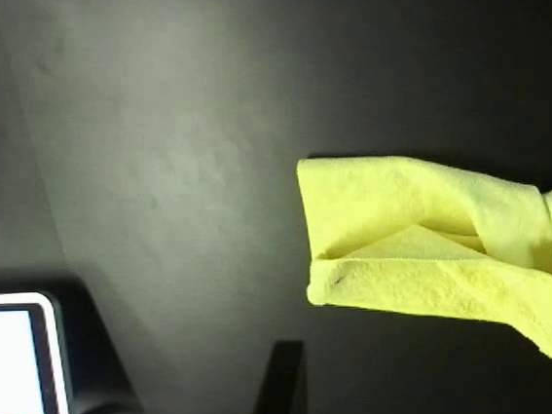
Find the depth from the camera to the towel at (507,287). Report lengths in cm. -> roughly 53.6 cm
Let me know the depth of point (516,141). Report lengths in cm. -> roughly 52.7 cm
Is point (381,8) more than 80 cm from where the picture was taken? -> no
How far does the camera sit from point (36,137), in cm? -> roughly 70.4 cm
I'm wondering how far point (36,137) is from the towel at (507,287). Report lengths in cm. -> roughly 45.0 cm
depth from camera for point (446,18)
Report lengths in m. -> roughly 0.521 m
